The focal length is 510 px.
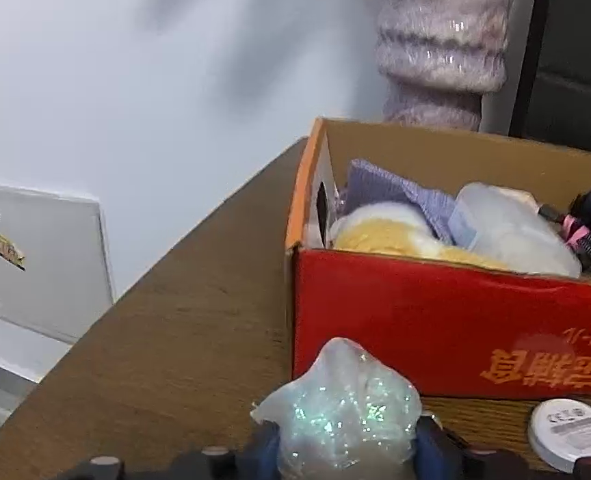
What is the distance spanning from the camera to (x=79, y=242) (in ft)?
2.746

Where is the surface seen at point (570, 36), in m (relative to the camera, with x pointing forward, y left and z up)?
(0.393, -0.242, 0.195)

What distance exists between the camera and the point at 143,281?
30.7cm

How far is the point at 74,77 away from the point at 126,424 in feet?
2.171

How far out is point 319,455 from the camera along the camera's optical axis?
0.412ft

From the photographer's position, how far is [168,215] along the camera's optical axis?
2.496 ft

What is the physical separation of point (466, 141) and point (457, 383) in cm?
23.4

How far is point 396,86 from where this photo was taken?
478mm

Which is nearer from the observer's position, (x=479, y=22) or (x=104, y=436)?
(x=104, y=436)

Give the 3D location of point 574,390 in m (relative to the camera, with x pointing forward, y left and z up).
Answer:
(0.214, -0.135, -0.071)

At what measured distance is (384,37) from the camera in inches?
18.07

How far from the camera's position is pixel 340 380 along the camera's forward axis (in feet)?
0.458

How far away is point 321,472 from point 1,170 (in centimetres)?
93.2

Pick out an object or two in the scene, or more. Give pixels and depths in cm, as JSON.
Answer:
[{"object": "red cardboard box", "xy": [531, 338], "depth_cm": 20.0}]

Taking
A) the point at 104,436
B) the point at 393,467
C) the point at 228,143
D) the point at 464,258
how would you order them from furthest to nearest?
the point at 228,143
the point at 464,258
the point at 104,436
the point at 393,467

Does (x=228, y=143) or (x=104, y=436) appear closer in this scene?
(x=104, y=436)

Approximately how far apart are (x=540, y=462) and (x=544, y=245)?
5.18 inches

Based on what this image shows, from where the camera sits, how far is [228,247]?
0.346m
